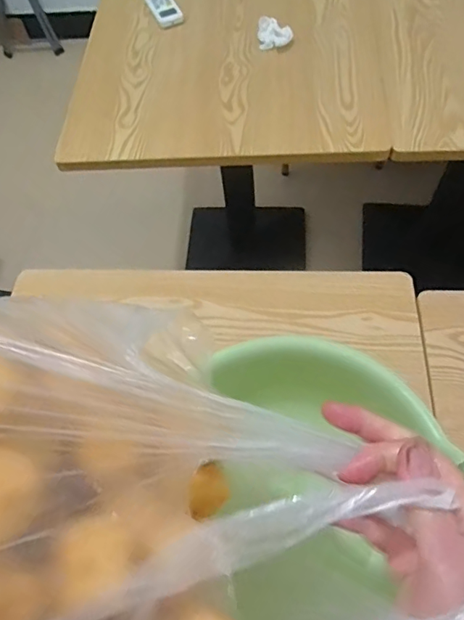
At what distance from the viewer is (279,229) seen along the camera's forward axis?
1646 millimetres

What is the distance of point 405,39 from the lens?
38.98 inches

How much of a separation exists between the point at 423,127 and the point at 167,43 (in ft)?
1.81

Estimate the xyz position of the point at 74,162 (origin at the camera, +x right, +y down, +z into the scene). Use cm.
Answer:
(-28.6, -26.8, 88.2)

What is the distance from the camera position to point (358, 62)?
37.80 inches

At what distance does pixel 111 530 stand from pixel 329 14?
1.12 metres

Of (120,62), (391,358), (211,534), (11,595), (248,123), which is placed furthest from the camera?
(120,62)

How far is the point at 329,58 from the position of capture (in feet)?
3.18

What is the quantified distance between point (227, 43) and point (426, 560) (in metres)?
1.04

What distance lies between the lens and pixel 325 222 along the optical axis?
1.86m

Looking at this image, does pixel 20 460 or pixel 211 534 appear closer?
pixel 20 460

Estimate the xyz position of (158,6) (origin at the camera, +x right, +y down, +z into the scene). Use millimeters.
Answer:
(-160, -660, 1058)

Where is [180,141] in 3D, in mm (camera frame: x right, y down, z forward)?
(-94, -305, 885)

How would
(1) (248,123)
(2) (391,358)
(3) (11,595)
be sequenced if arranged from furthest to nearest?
(1) (248,123), (2) (391,358), (3) (11,595)

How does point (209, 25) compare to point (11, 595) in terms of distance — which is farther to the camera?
point (209, 25)

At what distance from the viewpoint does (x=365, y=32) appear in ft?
3.29

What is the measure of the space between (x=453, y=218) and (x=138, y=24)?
950mm

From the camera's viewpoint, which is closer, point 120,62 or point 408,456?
point 408,456

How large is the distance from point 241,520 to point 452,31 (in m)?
1.11

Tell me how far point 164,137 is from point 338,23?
463 millimetres

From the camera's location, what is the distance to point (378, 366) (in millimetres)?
503

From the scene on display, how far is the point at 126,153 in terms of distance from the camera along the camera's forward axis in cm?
88.3

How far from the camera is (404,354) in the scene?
0.65 metres
